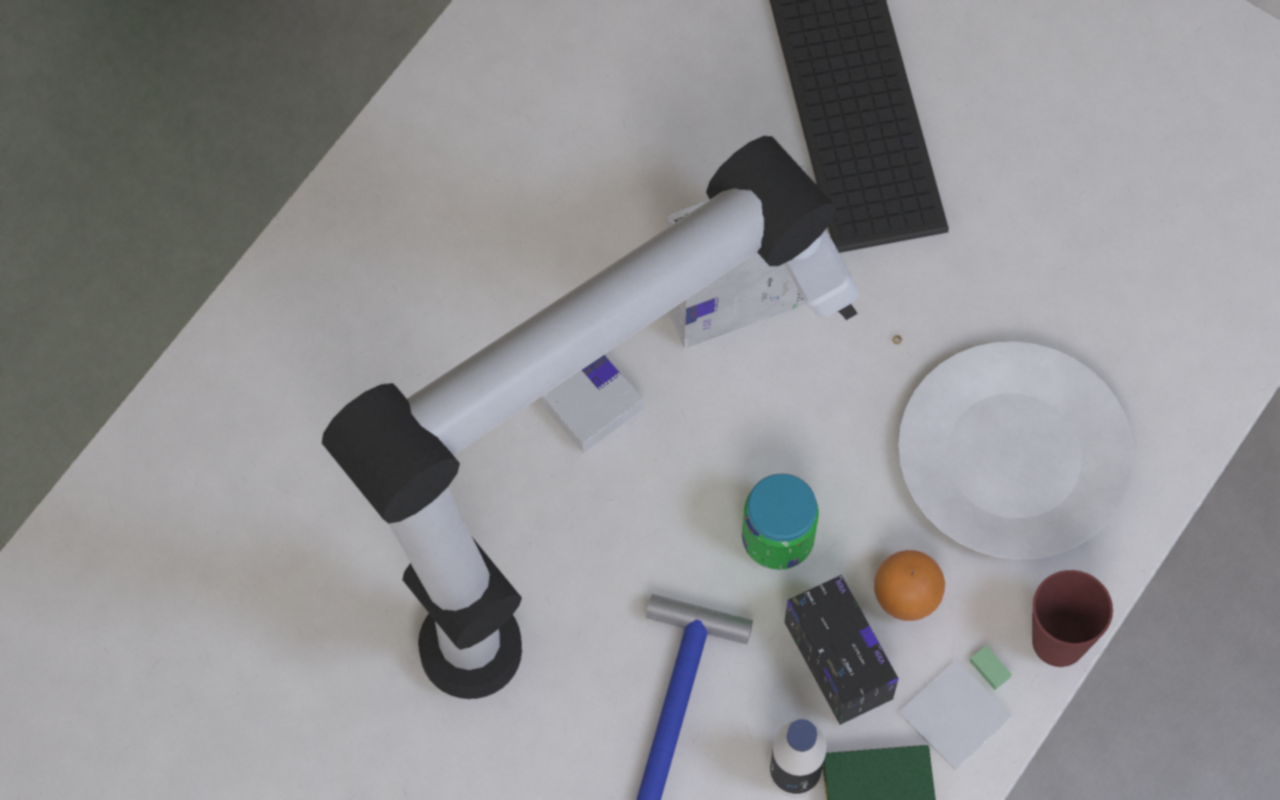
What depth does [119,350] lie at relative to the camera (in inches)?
164.52

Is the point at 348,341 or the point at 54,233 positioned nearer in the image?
the point at 348,341

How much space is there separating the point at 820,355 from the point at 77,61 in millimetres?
1451

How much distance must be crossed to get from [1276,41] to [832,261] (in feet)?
2.81

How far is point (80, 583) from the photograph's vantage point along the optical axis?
10.738ft

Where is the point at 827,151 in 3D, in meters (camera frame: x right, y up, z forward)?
(0.210, 0.278, 3.457)

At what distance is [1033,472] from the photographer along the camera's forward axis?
3.32 meters

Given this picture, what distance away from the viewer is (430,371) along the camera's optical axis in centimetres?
337.0

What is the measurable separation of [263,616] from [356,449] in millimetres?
690

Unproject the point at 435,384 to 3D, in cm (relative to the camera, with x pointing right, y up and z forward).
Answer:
(-17.6, 1.3, 266.0)

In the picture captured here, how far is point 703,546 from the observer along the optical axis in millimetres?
3292

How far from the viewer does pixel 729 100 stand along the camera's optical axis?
3501mm

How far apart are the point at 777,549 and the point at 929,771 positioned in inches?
10.91

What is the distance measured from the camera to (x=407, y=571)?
3.05 m

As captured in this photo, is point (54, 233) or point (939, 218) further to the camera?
point (54, 233)

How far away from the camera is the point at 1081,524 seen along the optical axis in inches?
129.40
